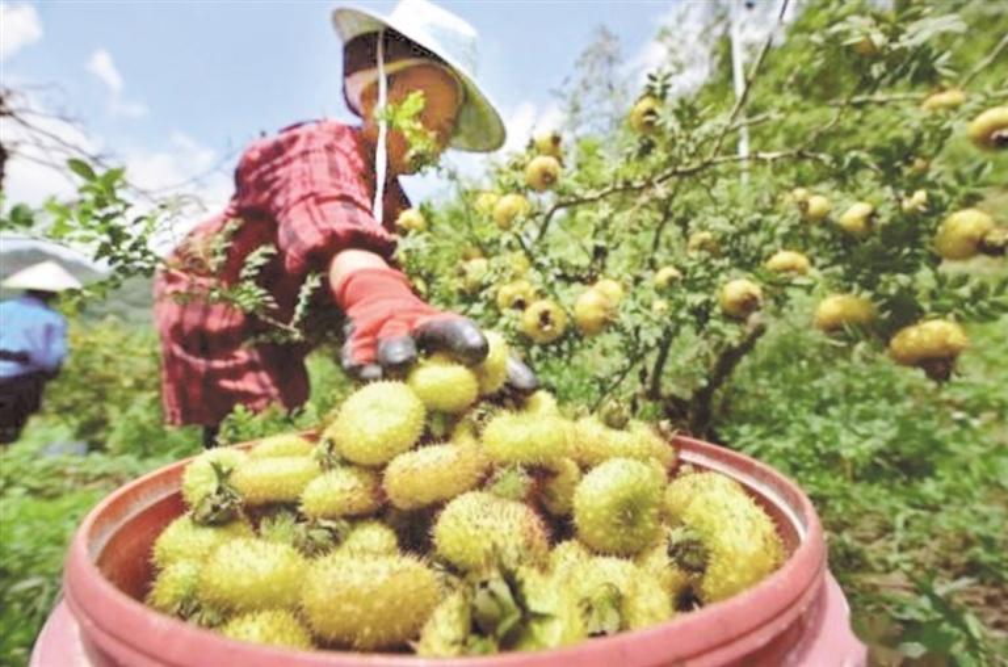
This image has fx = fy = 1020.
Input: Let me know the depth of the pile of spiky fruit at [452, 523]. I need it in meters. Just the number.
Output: 0.366
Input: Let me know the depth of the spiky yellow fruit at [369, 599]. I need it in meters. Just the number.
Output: 0.326
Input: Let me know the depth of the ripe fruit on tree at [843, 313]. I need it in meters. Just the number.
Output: 0.551
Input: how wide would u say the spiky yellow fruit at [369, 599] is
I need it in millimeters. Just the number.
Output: 31
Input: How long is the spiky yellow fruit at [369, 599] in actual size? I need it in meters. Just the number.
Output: 0.044
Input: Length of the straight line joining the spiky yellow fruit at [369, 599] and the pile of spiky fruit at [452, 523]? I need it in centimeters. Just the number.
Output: 5.0
